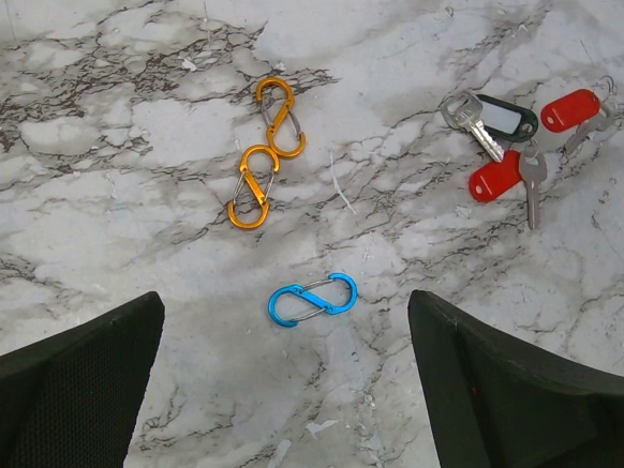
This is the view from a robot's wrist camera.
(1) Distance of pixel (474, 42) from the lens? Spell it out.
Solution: Thirty centimetres.
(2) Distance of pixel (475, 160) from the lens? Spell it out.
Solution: Twenty-eight centimetres.
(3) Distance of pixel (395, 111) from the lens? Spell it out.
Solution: Twenty-seven centimetres.
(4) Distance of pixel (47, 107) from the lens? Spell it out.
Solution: Twenty-three centimetres.
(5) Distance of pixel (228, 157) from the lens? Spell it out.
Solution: Twenty-five centimetres.
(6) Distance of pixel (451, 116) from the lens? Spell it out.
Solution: Twenty-eight centimetres.
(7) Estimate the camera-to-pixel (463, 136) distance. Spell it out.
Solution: Twenty-eight centimetres.
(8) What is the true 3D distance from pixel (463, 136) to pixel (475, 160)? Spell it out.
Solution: Two centimetres.
